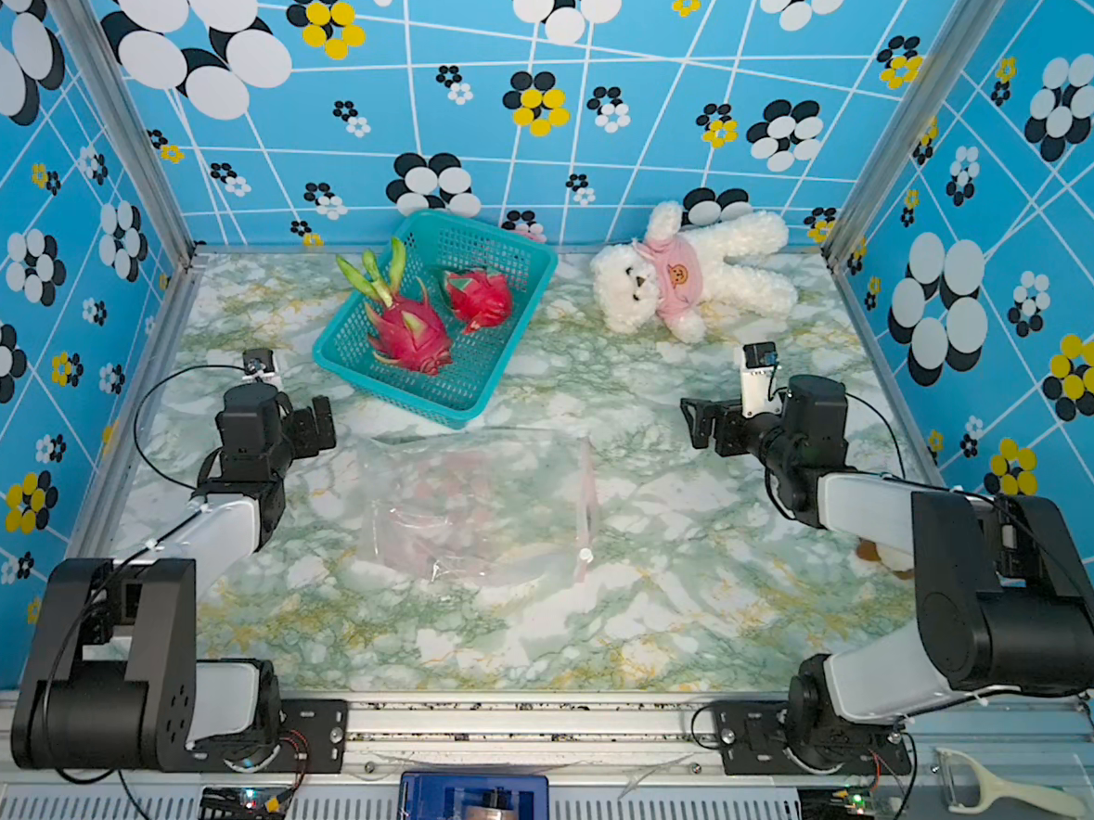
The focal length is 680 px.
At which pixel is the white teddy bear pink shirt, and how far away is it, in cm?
(679, 268), 107.8 cm
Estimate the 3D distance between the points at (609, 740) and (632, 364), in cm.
51.6
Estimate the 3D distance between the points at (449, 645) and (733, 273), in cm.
70.0
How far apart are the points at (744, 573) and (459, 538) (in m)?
0.366
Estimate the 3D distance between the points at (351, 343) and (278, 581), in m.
0.341
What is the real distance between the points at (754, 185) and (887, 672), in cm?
78.8
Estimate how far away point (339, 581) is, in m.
0.868
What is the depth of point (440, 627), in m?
0.830
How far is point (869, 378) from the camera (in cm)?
105.2
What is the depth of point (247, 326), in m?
1.126
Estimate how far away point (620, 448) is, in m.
0.982
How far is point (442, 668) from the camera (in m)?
0.803
